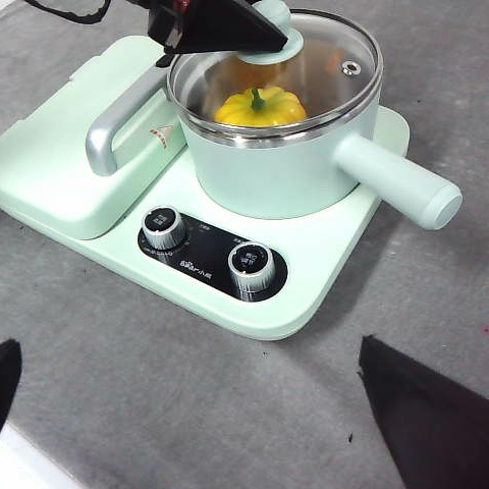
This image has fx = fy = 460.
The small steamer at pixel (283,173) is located 233 mm from the end effector's fingertips.
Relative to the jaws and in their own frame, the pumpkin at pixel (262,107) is 60 mm right, 39 mm up and 293 mm forward.
